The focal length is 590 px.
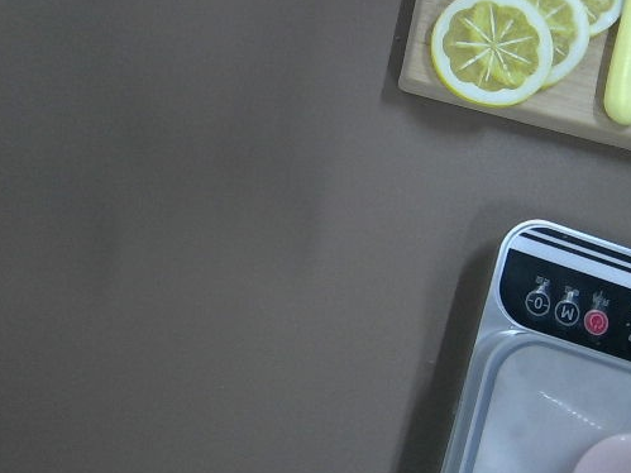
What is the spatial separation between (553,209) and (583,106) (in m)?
0.053

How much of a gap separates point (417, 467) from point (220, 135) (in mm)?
184

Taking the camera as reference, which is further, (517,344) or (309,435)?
(309,435)

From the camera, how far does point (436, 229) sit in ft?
0.962

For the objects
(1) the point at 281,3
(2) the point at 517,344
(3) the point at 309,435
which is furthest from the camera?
(1) the point at 281,3

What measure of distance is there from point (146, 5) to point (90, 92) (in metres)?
0.053

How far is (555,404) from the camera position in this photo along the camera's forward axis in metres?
0.252

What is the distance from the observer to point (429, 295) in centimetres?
28.9

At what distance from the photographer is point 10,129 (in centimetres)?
27.8

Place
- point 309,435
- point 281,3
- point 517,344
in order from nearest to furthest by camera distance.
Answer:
1. point 517,344
2. point 309,435
3. point 281,3

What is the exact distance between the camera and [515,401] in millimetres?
251

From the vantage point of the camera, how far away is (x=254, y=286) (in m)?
0.281

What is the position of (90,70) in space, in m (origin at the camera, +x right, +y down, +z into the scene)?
(-0.110, -0.081, 0.285)

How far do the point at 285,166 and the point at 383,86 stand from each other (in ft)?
0.216

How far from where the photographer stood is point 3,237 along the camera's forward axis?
0.893ft

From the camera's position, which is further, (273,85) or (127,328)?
(273,85)

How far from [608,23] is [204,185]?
21.8 cm

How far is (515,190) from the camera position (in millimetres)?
300

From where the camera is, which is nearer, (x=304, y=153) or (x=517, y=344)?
(x=517, y=344)

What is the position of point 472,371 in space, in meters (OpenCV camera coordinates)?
(0.069, 0.059, 0.261)

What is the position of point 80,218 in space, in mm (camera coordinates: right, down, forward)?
(-111, -9, 277)

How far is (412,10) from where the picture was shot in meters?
0.304

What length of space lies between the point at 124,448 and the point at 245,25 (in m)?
0.210
